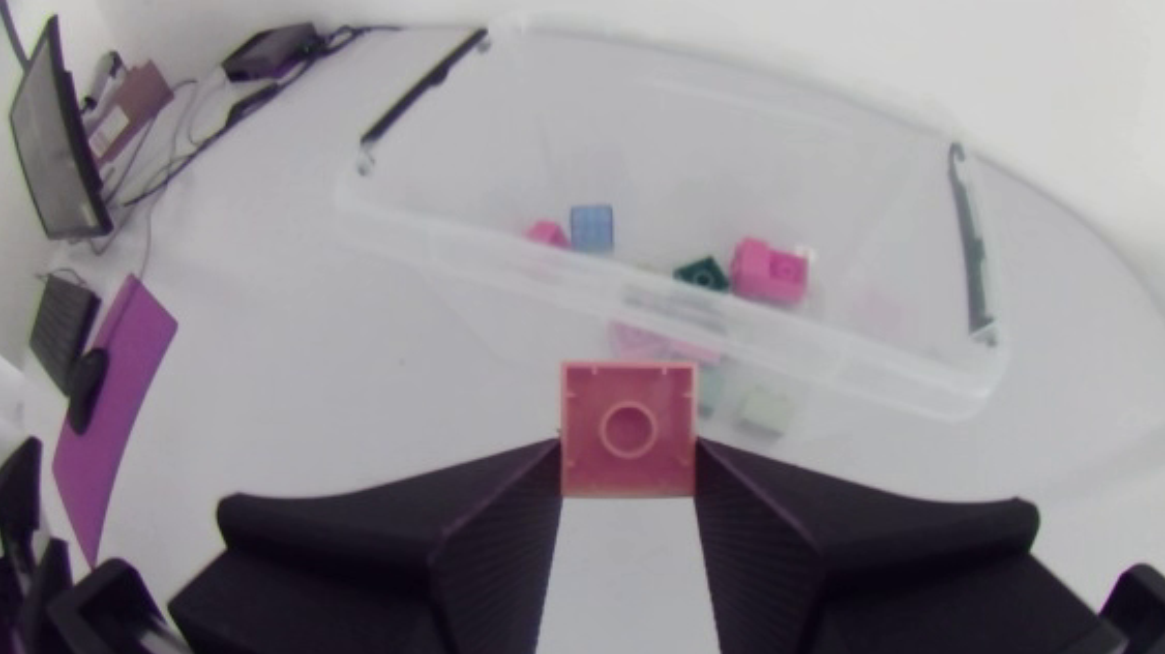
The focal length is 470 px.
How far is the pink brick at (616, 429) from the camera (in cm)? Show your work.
True span ~ 2.9 cm
Endpoints: (561, 429), (694, 429)
Span in the image = 694 - 561 = 133 px
Distance = focal length * true span / span in the image = 470 * 2.9 / 133 = 10.2 cm
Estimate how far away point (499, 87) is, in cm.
48.3
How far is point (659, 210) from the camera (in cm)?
38.9
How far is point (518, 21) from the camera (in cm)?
55.1
